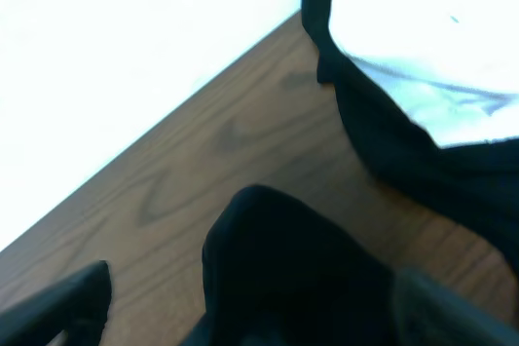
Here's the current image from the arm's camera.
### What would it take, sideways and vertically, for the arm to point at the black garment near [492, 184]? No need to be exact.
0.11 m to the right, 0.01 m up

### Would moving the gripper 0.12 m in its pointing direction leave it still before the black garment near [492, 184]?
No

